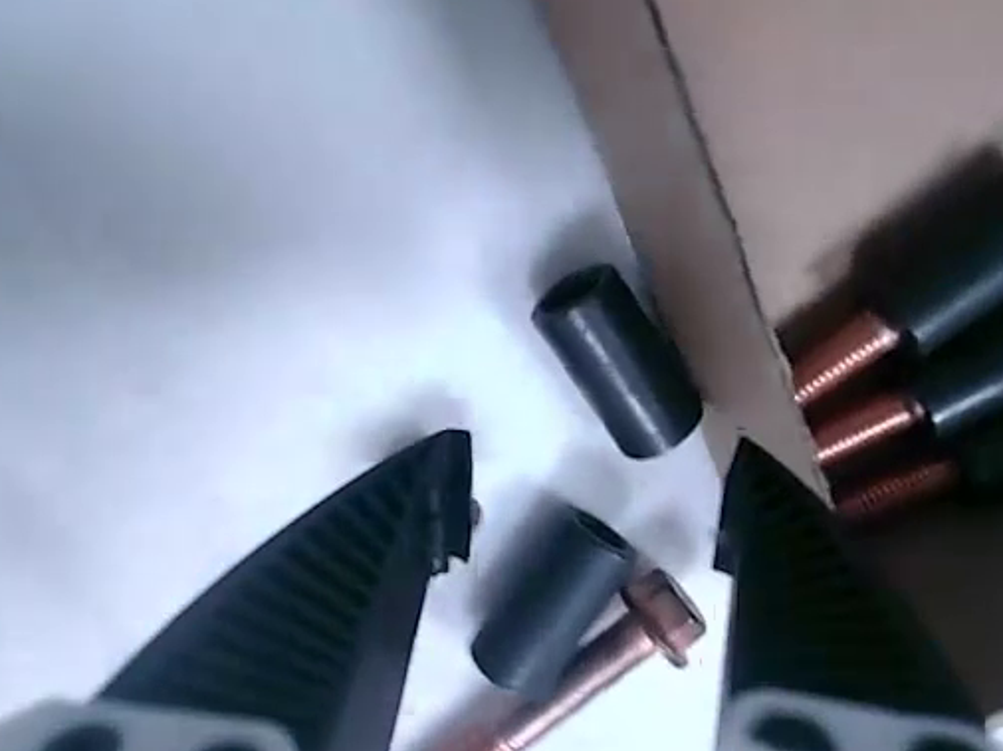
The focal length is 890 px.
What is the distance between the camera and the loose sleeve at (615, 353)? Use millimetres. 156
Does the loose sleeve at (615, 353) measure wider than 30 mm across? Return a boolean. False
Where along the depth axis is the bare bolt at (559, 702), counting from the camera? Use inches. 7.0
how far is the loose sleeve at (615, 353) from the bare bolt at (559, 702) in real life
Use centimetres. 7.3
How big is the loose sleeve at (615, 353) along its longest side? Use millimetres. 37
